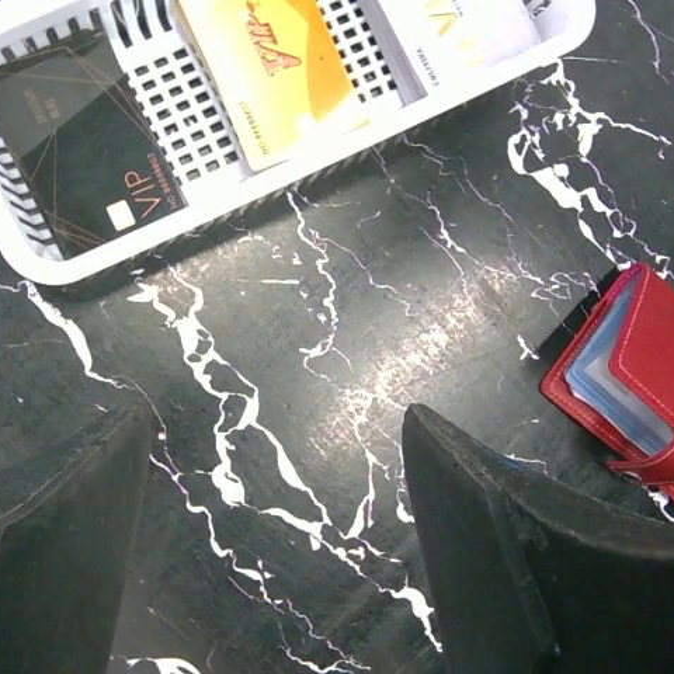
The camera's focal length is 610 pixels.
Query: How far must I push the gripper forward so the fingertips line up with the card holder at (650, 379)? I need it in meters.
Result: 0.08 m
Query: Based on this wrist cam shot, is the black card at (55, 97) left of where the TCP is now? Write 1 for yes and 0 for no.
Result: 1
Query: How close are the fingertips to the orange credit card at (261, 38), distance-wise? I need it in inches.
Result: 7 in
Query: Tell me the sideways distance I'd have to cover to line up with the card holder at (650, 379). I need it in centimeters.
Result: right: 17 cm
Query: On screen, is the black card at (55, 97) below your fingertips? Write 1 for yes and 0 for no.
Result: 0
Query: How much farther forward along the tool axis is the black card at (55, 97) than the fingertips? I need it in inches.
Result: 6 in
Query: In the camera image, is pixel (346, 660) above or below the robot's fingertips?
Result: below
